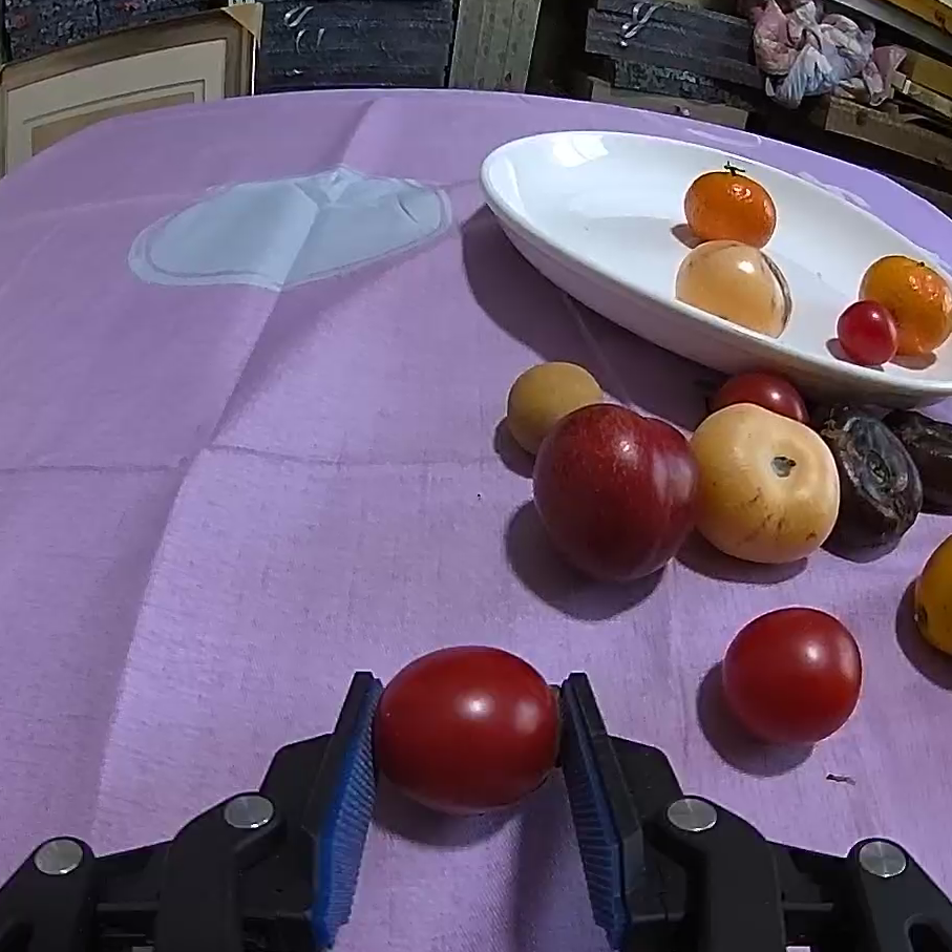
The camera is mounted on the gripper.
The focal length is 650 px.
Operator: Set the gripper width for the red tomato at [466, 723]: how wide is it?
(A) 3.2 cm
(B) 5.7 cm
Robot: A
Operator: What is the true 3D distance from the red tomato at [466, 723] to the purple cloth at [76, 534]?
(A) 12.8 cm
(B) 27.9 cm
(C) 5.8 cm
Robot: A
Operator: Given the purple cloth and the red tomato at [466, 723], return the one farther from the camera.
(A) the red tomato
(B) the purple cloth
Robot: B
